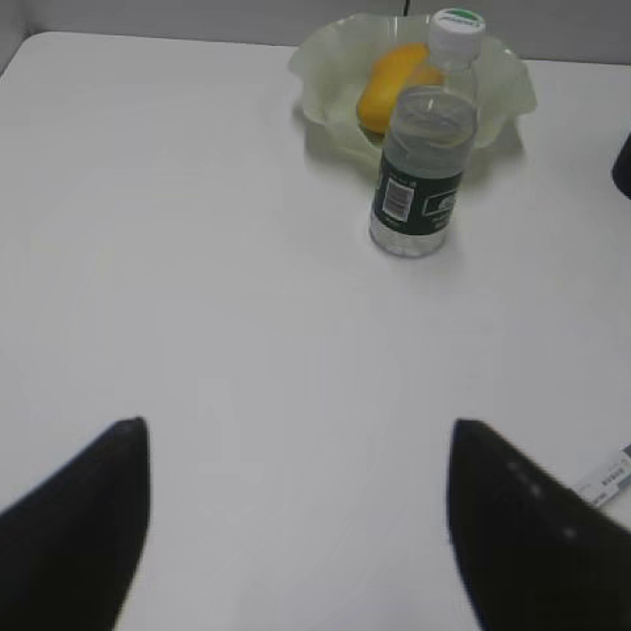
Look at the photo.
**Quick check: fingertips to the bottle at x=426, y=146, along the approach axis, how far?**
Around 13 in

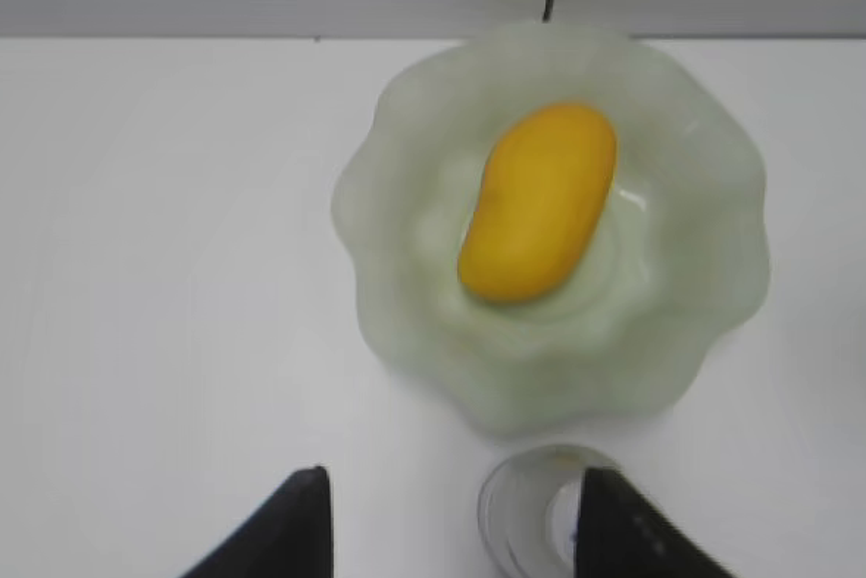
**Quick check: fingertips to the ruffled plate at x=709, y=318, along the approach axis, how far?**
Around 8 in

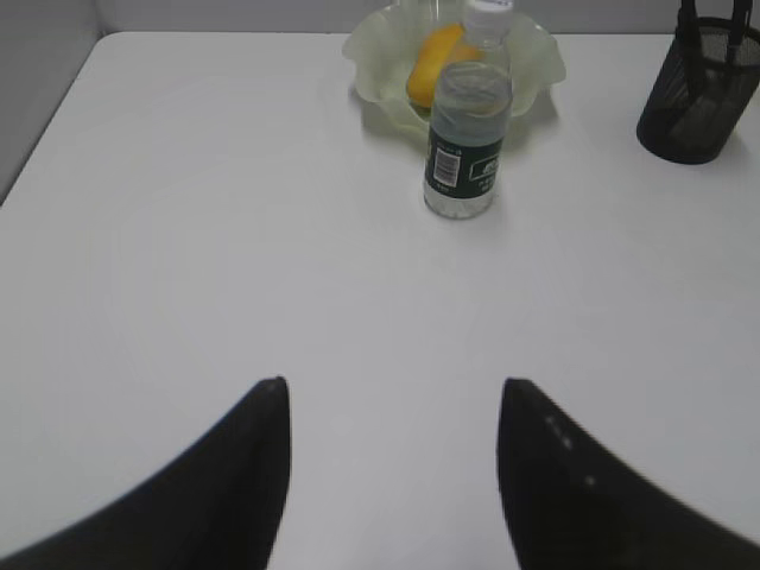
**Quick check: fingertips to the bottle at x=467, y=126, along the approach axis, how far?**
Around 13 in

